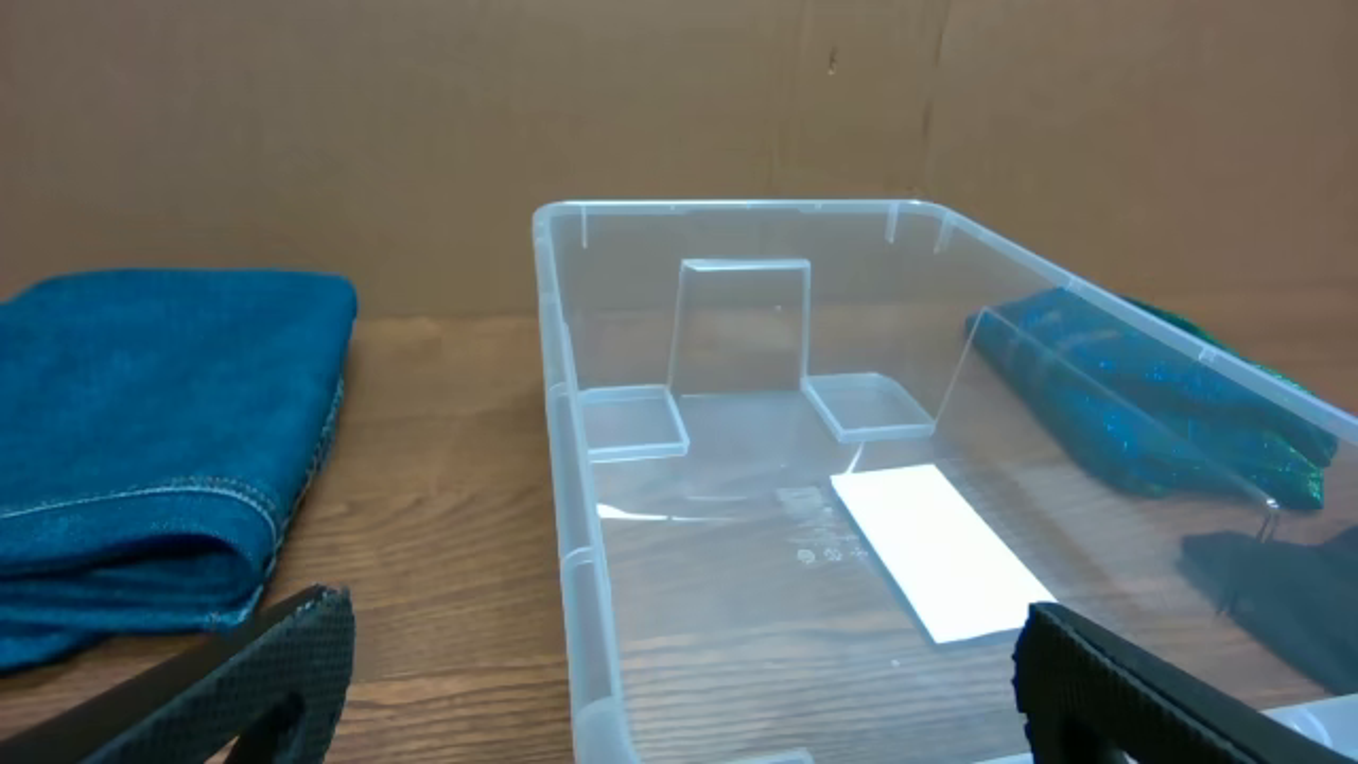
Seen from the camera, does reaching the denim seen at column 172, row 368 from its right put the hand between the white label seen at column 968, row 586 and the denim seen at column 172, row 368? yes
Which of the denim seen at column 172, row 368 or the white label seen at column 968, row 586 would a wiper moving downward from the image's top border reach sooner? the denim
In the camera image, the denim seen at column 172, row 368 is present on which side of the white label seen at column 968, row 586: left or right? left
